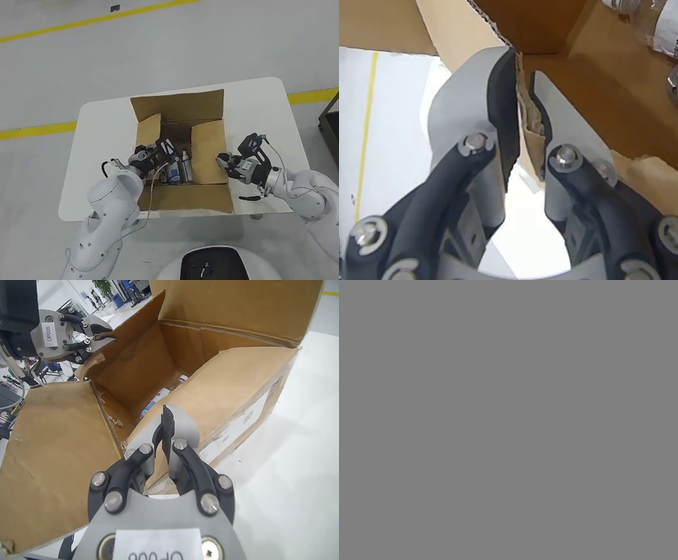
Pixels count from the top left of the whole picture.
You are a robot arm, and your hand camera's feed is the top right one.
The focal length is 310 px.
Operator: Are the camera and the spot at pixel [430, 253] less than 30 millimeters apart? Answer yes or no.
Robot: no
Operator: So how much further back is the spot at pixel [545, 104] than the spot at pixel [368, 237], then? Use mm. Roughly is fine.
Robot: 33
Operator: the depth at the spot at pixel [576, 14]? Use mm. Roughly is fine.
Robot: 332
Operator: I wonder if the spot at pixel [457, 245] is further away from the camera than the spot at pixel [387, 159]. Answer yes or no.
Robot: no
